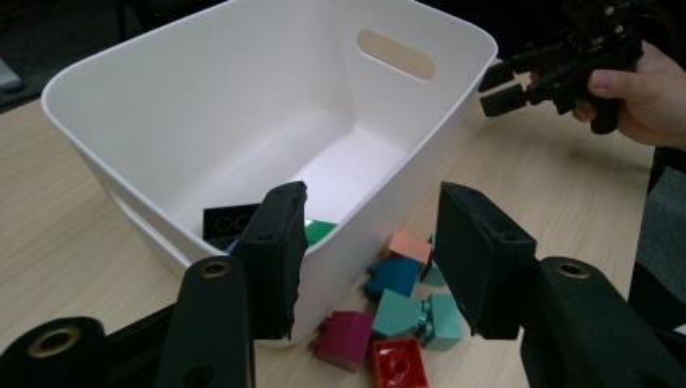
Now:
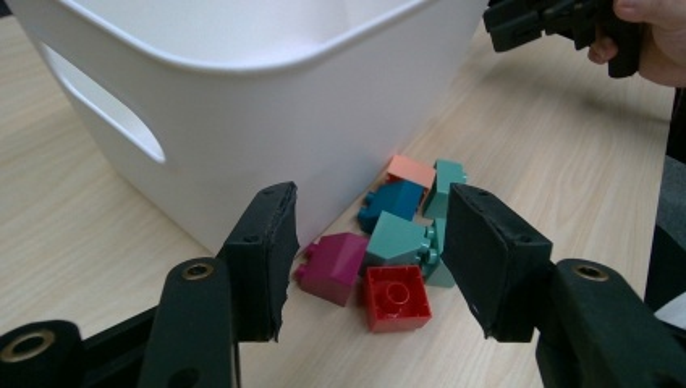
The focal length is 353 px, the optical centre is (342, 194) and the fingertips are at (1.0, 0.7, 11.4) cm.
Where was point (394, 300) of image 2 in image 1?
[396, 371]
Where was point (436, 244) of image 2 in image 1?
[431, 317]
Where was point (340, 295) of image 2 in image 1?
[351, 363]
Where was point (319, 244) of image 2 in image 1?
[332, 318]
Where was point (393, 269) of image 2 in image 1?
[395, 342]
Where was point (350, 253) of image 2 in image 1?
[359, 326]
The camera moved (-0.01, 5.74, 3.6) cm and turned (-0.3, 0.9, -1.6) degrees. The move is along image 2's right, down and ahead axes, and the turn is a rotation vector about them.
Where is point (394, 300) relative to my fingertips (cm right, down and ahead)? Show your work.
Same point in image 1: (396, 371)
Lens distortion: small
Corrected for the turn = (396, 371) rotated by (0.3, -0.9, 1.6) degrees = (385, 370)
Disparity in y = 370 - 300 = 70 px
Pixels from centre = 370 - 194 = 176 px
Depth = (focal length × move down - pixels from centre × move ahead) / disparity = (353 × 5.74 - 176 × 3.6) / 70 = (2026.22 - 633.6) / 70 = 1392.62 / 70 = 19.9 cm
Right of the camera = (x - centre x) × depth / focal length = (394 - 342) × 19.9 / 353 = 2.9 cm
Down from the camera = (y - centre y) × depth / focal length = (300 - 194) × 19.9 / 353 = 6.0 cm
From the fingertips = (right, down, depth) - fingertips = (2.9, 6.0, 19.9) - (1.0, 0.7, 11.4) = (1.9, 5.3, 8.5) cm
If I closed now, would that point be between the fingertips? no
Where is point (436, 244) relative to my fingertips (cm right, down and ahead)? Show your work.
Same point in image 1: (431, 317)
Lens distortion: small
Corrected for the turn = (431, 317) rotated by (0.3, -0.9, 1.6) degrees = (422, 317)
Disparity in y = 317 - 244 = 73 px
Pixels from centre = 317 - 194 = 123 px
Depth = (focal length × move down - pixels from centre × move ahead) / disparity = (353 × 5.74 - 123 × 3.6) / 73 = (2026.22 - 442.8) / 73 = 1583.42 / 73 = 21.7 cm
Right of the camera = (x - centre x) × depth / focal length = (436 - 342) × 21.7 / 353 = 5.8 cm
Down from the camera = (y - centre y) × depth / focal length = (244 - 194) × 21.7 / 353 = 3.1 cm
From the fingertips = (right, down, depth) - fingertips = (5.8, 3.1, 21.7) - (1.0, 0.7, 11.4) = (4.8, 2.4, 10.3) cm
If I closed now, would that point be between the fingertips? no
